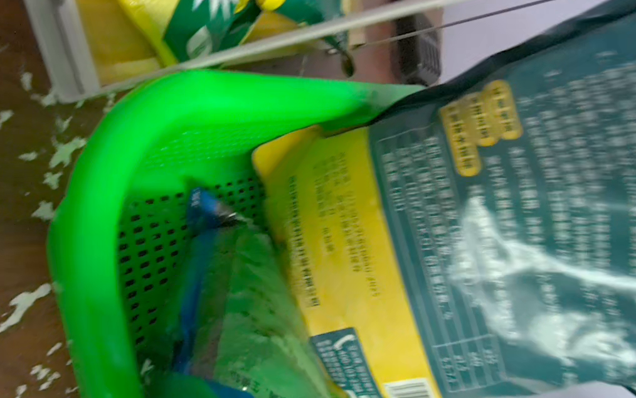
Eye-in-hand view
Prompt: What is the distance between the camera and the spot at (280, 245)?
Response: 22.6 cm.

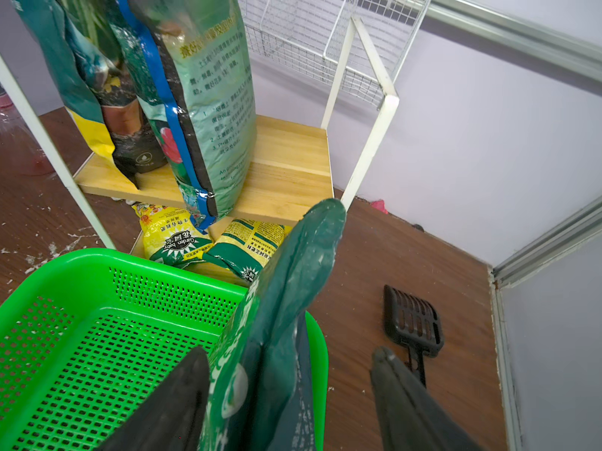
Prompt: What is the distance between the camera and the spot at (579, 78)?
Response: 40.2 cm.

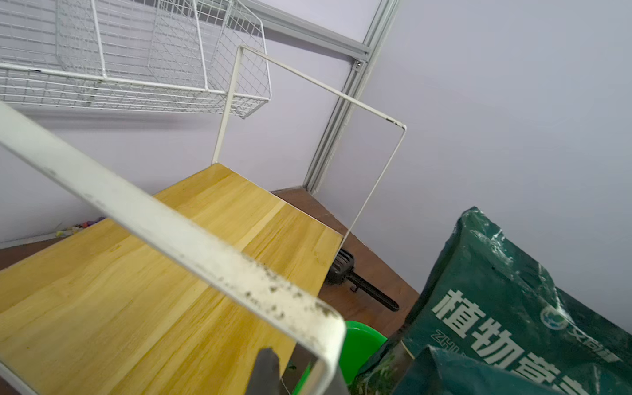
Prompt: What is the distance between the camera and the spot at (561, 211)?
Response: 61.0 cm.

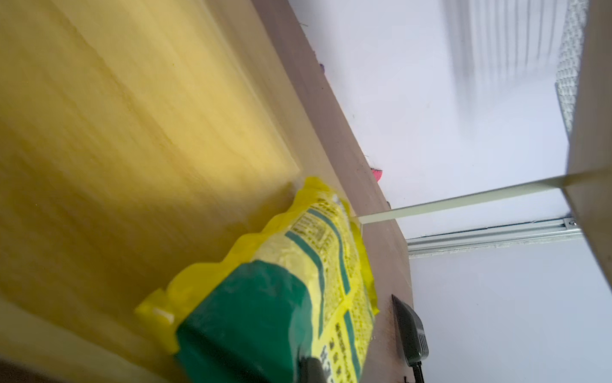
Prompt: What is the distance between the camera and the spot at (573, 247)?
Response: 67.1 cm.

